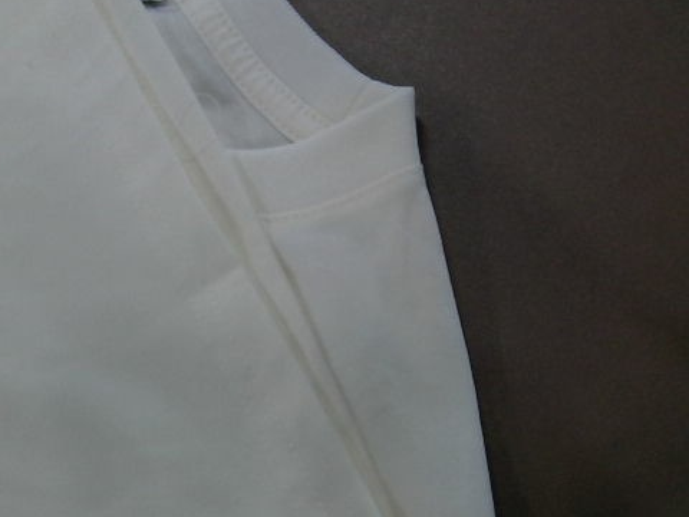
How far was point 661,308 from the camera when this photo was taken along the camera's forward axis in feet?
0.548

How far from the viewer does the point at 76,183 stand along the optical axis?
0.212 metres

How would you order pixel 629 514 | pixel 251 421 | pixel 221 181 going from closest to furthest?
pixel 629 514, pixel 251 421, pixel 221 181

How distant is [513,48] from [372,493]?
0.128 meters

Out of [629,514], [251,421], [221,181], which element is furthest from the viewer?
[221,181]

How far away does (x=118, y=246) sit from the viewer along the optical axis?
7.99 inches

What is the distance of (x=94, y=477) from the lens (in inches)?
7.32

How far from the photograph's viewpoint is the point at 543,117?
18.5 cm

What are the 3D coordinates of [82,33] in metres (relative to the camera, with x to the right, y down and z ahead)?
(-0.088, -0.075, 0.224)

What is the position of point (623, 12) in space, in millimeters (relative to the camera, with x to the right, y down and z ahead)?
(76, -67, 187)

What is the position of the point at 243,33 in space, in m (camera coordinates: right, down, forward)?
(-0.032, -0.071, 0.213)

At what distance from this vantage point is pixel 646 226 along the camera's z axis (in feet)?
0.567

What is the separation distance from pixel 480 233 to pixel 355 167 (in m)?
0.040

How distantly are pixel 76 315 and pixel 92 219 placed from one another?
1.21 inches

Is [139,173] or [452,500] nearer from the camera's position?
[452,500]

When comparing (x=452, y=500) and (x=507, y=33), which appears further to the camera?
(x=507, y=33)

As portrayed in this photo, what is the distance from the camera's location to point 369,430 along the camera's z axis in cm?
17.3

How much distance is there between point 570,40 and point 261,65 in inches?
3.56

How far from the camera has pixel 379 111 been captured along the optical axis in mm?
192

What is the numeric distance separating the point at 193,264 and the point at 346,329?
5.1 centimetres

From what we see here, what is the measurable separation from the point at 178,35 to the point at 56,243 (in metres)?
0.078

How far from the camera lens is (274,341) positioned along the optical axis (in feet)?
0.604

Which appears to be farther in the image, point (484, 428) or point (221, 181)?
point (221, 181)
